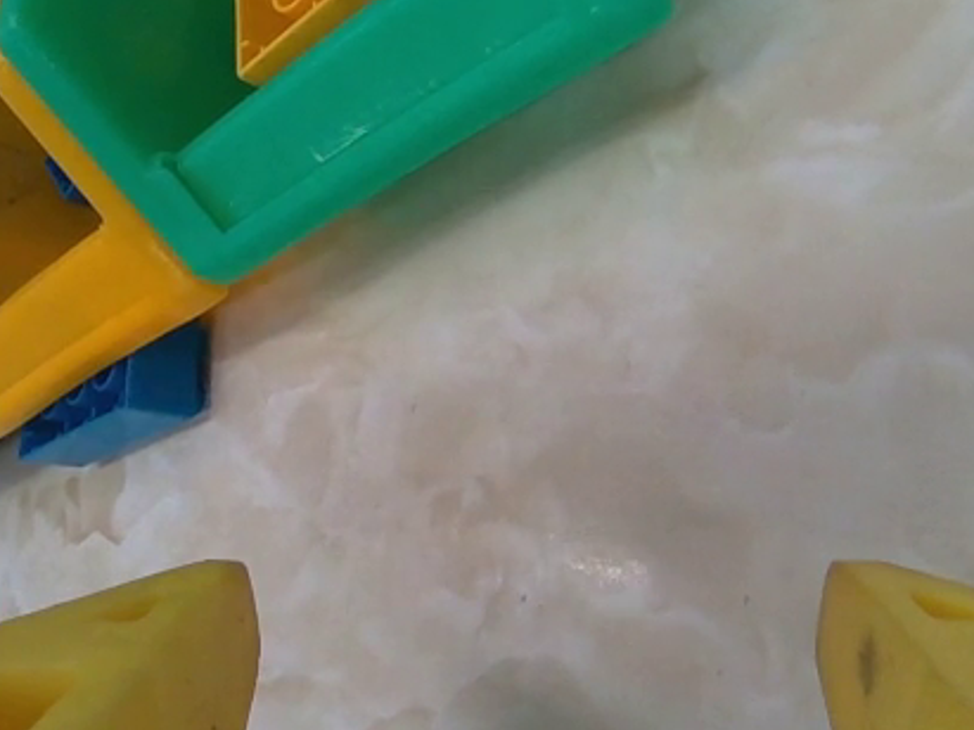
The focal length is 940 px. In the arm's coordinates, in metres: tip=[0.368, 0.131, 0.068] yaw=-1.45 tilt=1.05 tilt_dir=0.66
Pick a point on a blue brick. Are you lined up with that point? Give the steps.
Blue brick: pixel (136, 401)
Where the gripper would land if it went straight down: (803, 616)
Error right in the picture ~ -0.164 m
Error up in the picture ~ 0.053 m
Picture right, in the arm's axes = (cos(yaw), sin(yaw)) = (cos(-1.45), sin(-1.45)) = (0.121, -0.993)
Picture up, in the arm's axes = (-sin(yaw), cos(yaw)) = (0.993, 0.121)
Move = error right * picture right + error up * picture up = -0.164 * (0.121, -0.993) + 0.053 * (0.993, 0.121) = (0.033, 0.169) m
Goal = tip + move = (0.368, 0.131) + (0.033, 0.169) = (0.401, 0.300) m
Distance to move = sqrt(0.033**2 + 0.169**2) = 0.172 m
Lined up (within 0.02 m)? 0.172 >= 0.02, so no
